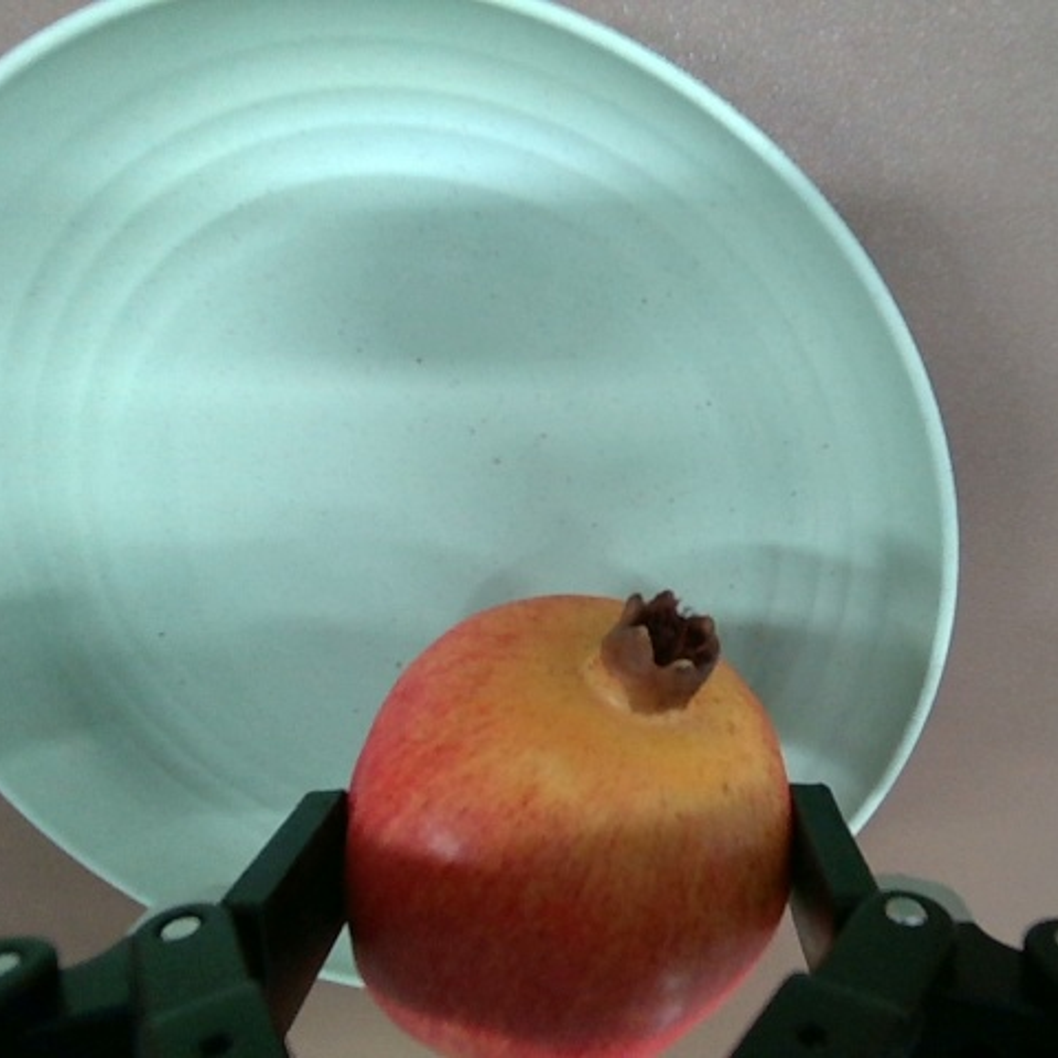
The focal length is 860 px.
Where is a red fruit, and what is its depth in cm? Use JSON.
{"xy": [569, 792], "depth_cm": 12.4}
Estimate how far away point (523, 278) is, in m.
0.172
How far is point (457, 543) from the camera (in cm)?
19.4
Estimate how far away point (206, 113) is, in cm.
15.8
